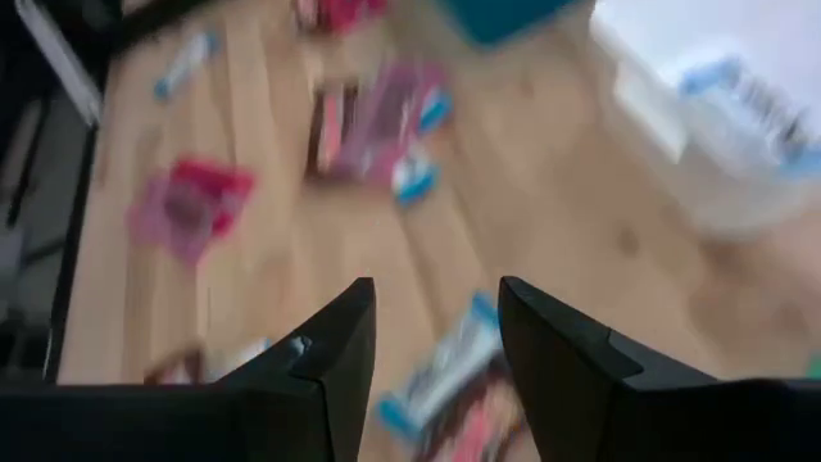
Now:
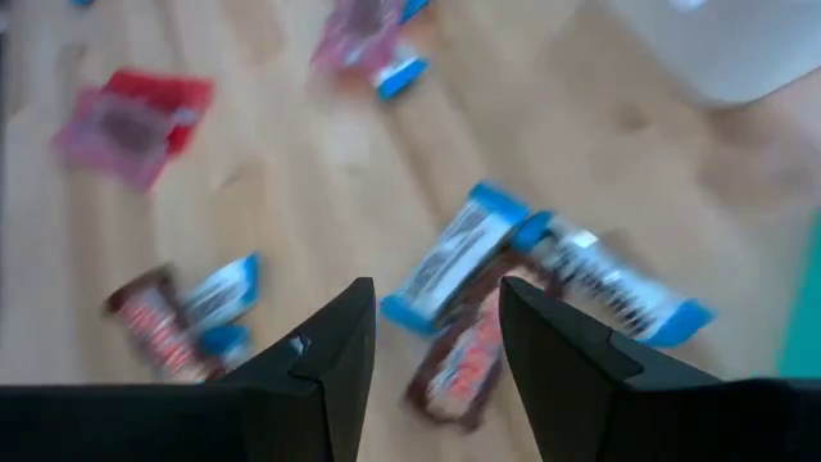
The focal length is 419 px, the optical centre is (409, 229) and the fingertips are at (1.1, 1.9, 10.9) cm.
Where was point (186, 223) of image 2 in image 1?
[221, 302]
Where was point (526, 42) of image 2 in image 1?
[533, 158]
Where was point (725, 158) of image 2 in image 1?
[719, 295]
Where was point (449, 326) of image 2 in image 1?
[440, 426]
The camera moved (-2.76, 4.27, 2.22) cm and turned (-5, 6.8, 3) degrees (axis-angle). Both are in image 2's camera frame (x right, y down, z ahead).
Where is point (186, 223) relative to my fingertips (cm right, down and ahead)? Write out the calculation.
Match in image 1: (221, 302)
Lens distortion: small
With the camera's turn undone = (221, 302) rotated by (5, -6.8, -3) degrees = (164, 280)
Shift in y = 280 - 223 = 57 px
Pixels from centre = 280 - 229 = 51 px
Depth = (focal length · move down - pixels from centre · move ahead) / shift = (419 · 4.27 - 51 · 2.22) / 57 = (1789.13 - 113.22) / 57 = 1675.91 / 57 = 29.4 cm
Right of the camera = (x - centre x) · depth / focal length = (186 - 409) · 29.4 / 419 = -15.6 cm
Down from the camera = (y - centre y) · depth / focal length = (223 - 229) · 29.4 / 419 = -0.4 cm
From the fingertips = (right, down, depth) - fingertips = (-15.6, -0.4, 29.4) - (1.1, 1.9, 10.9) = (-16.7, -2.3, 18.5) cm
Between the fingers? no
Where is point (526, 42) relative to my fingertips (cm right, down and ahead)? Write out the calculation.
Match in image 1: (533, 158)
Lens distortion: small
With the camera's turn undone = (533, 158) rotated by (5, -6.8, -3) degrees = (478, 117)
Shift in y = 117 - 42 = 75 px
Pixels from centre = 117 - 229 = -112 px
Depth = (focal length · move down - pixels from centre · move ahead) / shift = (419 · 4.27 - (-112) · 2.22) / 75 = (1789.13 - (-248.64)) / 75 = 2037.77 / 75 = 27.2 cm
Right of the camera = (x - centre x) · depth / focal length = (526 - 409) · 27.2 / 419 = 7.6 cm
Down from the camera = (y - centre y) · depth / focal length = (42 - 229) · 27.2 / 419 = -12.1 cm
From the fingertips = (right, down, depth) - fingertips = (7.6, -12.1, 27.2) - (1.1, 1.9, 10.9) = (6.5, -14.0, 16.3) cm
Between the fingers? no
